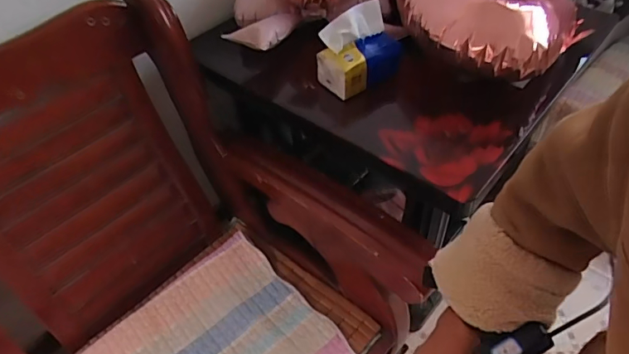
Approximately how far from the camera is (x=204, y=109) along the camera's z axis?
1.10 m

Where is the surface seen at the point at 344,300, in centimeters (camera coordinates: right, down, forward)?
(6.7, 27.6, 103.6)

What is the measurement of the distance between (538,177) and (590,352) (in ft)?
0.58

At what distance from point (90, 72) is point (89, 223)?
12.24 inches

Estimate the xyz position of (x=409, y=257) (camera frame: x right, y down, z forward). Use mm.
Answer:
(172, 145, 834)

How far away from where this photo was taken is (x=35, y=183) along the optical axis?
89.7 centimetres

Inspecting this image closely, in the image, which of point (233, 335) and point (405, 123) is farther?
point (405, 123)

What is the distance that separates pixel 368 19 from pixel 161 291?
76.8 centimetres

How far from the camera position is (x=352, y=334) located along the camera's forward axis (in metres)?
0.97

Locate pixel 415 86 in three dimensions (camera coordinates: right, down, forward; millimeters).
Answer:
(230, -205, 1058)

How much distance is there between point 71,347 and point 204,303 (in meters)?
0.29

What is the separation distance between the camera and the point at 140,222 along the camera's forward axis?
41.17 inches

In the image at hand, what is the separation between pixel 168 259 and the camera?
111.6 cm

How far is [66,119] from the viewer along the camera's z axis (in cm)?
91.4

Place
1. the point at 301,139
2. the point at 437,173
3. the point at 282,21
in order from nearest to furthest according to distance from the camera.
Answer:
the point at 437,173, the point at 282,21, the point at 301,139

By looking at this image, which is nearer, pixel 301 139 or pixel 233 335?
pixel 233 335

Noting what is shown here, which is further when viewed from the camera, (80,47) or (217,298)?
(217,298)

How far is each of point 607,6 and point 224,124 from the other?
1.25m

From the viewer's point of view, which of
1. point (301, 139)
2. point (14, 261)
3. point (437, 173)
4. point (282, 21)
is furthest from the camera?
point (301, 139)

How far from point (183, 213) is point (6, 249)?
1.160 ft

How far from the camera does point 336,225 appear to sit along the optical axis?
2.903 feet

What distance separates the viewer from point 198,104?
1089mm

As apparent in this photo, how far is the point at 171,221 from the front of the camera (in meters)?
1.09
